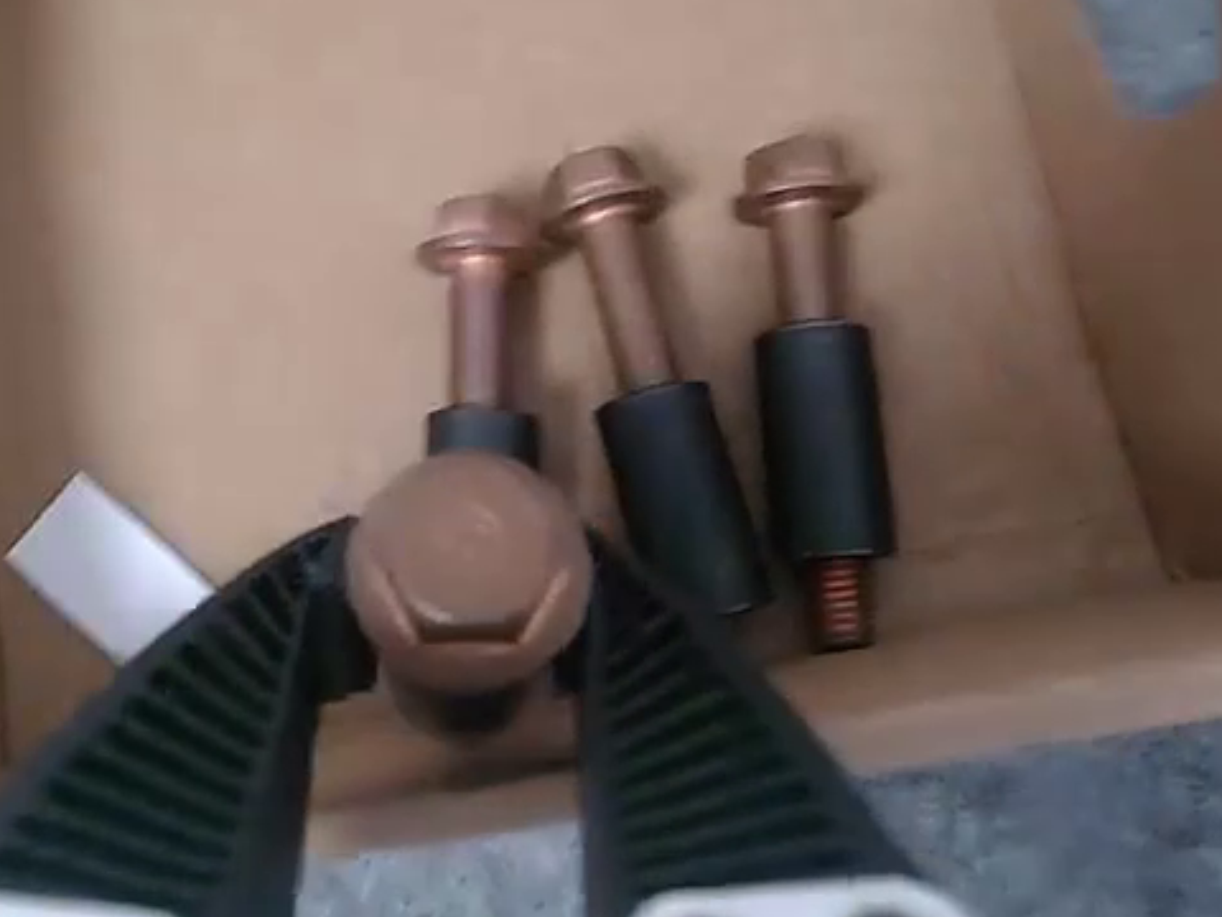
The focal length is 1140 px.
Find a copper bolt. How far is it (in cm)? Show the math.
Position in the image: (596, 197)
Edges: (599, 149), (616, 372)
Size in the image = √((616 - 599)² + (372 - 149)²) = 224 px
Physical size ≈ 3.5 cm
Distance = focal length · physical size / size in the image = 1140 · 3.5 / 224 = 17.8 cm
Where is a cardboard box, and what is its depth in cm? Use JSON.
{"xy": [92, 70], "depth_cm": 20.5}
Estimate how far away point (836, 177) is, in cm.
17.5
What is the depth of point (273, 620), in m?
0.11
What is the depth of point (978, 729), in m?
0.11
